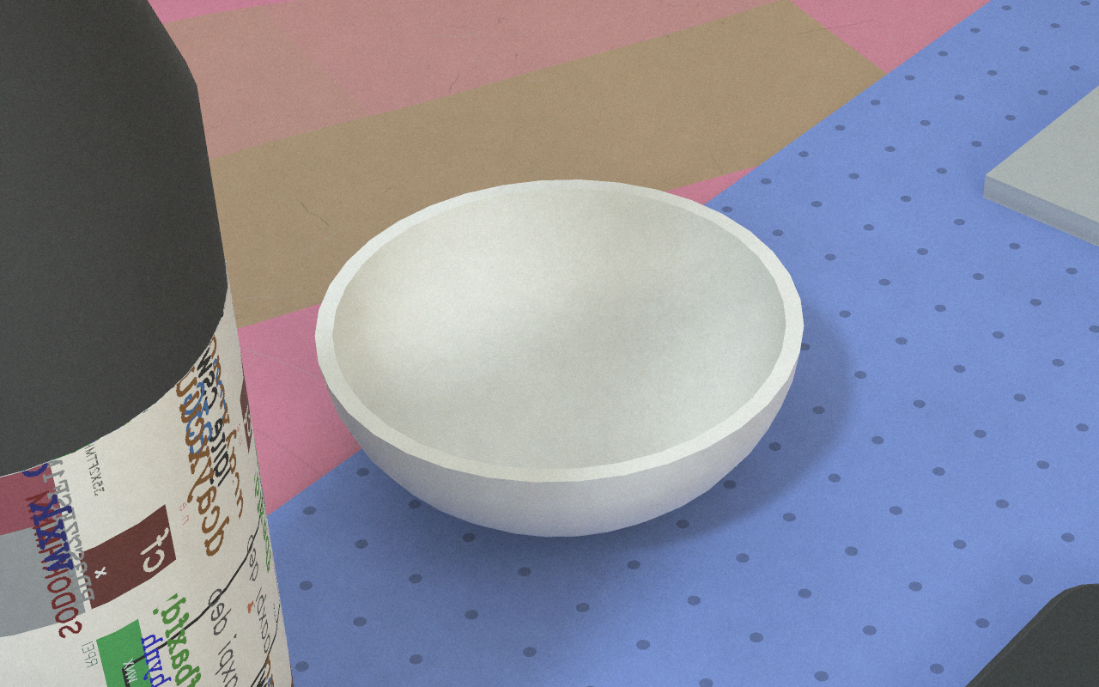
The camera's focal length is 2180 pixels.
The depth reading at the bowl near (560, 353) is 407 mm.
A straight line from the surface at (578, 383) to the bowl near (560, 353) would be 9 mm long.
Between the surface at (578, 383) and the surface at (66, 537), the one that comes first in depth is the surface at (66, 537).
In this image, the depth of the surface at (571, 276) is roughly 410 mm.
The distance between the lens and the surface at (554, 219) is 407 mm.
